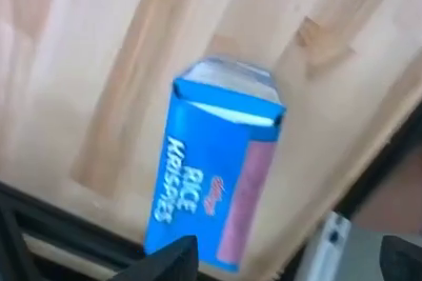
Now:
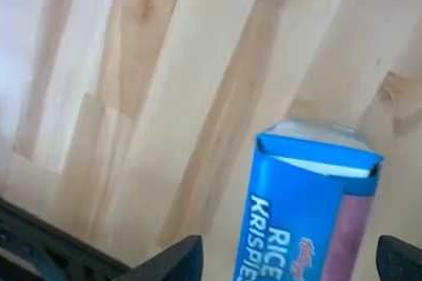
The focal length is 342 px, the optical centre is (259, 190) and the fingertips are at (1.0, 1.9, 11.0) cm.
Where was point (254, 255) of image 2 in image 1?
[170, 191]
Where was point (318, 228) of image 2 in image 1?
[228, 169]
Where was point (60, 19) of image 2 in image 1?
out of view
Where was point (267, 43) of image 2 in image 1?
out of view
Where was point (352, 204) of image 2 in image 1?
[258, 149]
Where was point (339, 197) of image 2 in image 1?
[246, 142]
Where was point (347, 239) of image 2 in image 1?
[253, 178]
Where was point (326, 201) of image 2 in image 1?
[235, 146]
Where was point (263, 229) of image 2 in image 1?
[179, 168]
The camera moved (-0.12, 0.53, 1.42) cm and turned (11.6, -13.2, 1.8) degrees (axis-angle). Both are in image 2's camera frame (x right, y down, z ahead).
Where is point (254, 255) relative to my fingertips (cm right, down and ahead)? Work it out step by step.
Same point in image 1: (170, 191)
Lens distortion: small
With the camera's turn undone = (170, 191) rotated by (-11.6, 13.2, -1.8) degrees = (251, 262)
Shift in y = 262 − 255 = 7 px, too small to triangulate
Depth by eye ≈ 11.7 cm
Right of the camera = (x − centre x) × depth ÷ focal length = (254 − 259) × 11.7 ÷ 342 = -0.2 cm
Down from the camera = (y − centre y) × depth ÷ focal length = (255 − 190) × 11.7 ÷ 342 = 2.2 cm
From the fingertips = (right, down, depth) − fingertips = (-0.2, 2.2, 11.7) − (1.0, 1.9, 11.0) = (-1.2, 0.3, 0.7) cm
Between the fingers? maybe
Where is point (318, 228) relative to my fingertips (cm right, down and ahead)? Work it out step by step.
Same point in image 1: (228, 169)
Lens distortion: small, but there's too little parallax to triangulate reliably
Depth by eye ≈ 11.1 cm
Right of the camera = (x − centre x) × depth ÷ focal length = (318 − 259) × 11.1 ÷ 342 = 1.9 cm
Down from the camera = (y − centre y) × depth ÷ focal length = (228 − 190) × 11.1 ÷ 342 = 1.2 cm
From the fingertips = (right, down, depth) − fingertips = (1.9, 1.2, 11.1) − (1.0, 1.9, 11.0) = (0.9, -0.7, 0.1) cm
Between the fingers? yes
